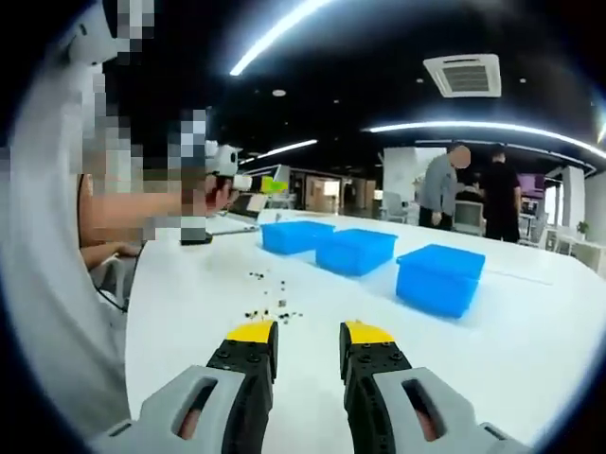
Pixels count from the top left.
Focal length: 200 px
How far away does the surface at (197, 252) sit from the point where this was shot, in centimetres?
about 41.7 cm
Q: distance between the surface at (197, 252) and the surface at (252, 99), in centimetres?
about 349.0 cm
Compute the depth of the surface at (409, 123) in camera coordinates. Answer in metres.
about 3.006 m
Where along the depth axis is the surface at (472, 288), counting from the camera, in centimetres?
about 16.9 cm
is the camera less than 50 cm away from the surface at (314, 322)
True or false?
true
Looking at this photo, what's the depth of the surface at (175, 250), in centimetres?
about 41.5 cm
